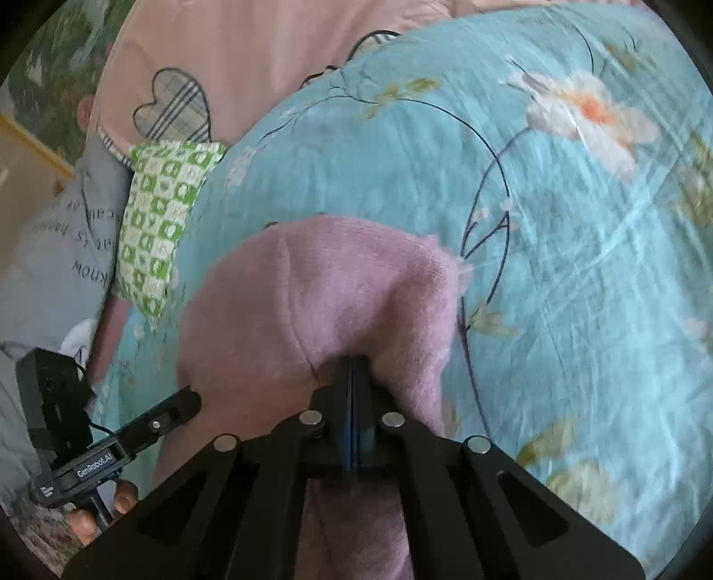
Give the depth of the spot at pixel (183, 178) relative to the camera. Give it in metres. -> 0.397 m
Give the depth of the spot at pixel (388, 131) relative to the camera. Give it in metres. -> 0.180 m
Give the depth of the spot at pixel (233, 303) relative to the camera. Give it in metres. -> 0.148 m
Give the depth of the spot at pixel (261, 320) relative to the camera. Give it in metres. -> 0.133 m
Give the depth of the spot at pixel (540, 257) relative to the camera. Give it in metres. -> 0.108 m
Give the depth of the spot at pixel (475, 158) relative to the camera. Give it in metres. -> 0.141 m
